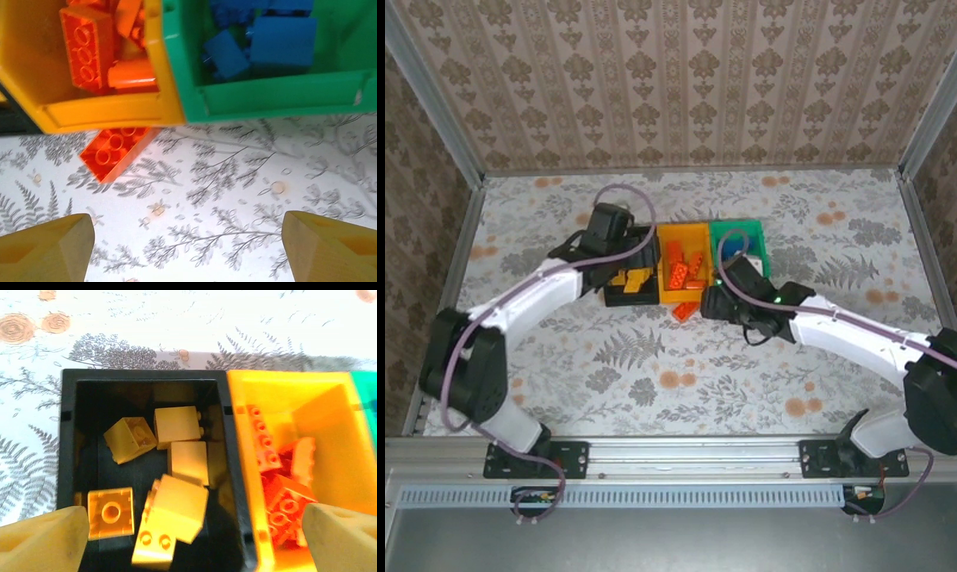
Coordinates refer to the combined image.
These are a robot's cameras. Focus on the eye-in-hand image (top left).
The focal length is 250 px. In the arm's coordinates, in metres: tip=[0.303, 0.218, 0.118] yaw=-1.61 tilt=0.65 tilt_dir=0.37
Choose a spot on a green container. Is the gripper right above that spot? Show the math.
Green container: at (278, 95)
Going straight down, the gripper lands at: (225, 195)
Offset right in the image ≈ 0.040 m
Offset up in the image ≈ 0.064 m
Image right, in the arm's axes = (cos(yaw), sin(yaw)) = (cos(-1.61), sin(-1.61)) = (-0.039, -0.999)
Image up, in the arm's axes = (-sin(yaw), cos(yaw)) = (0.999, -0.039)
Move = offset right * image right + offset up * image up = 0.040 * (-0.039, -0.999) + 0.064 * (0.999, -0.039) = (0.062, -0.042) m
Goal = tip + move = (0.303, 0.218) + (0.062, -0.042) = (0.365, 0.176) m
Distance to move = sqrt(0.062^2 + (-0.042)^2) = 0.075 m
Lined up (within 0.02 m)? 0.075 >= 0.02, so no
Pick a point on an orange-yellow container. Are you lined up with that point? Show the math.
Orange-yellow container: at (107, 114)
Going straight down, the gripper lands at: (225, 195)
Offset right in the image ≈ -0.077 m
Offset up in the image ≈ 0.060 m
Image right, in the arm's axes = (cos(yaw), sin(yaw)) = (cos(-1.61), sin(-1.61)) = (-0.039, -0.999)
Image up, in the arm's axes = (-sin(yaw), cos(yaw)) = (0.999, -0.039)
Move = offset right * image right + offset up * image up = -0.077 * (-0.039, -0.999) + 0.060 * (0.999, -0.039) = (0.063, 0.075) m
Goal = tip + move = (0.303, 0.218) + (0.063, 0.075) = (0.366, 0.293) m
Distance to move = sqrt(0.063^2 + 0.075^2) = 0.098 m
Lined up (within 0.02 m)? 0.098 >= 0.02, so no
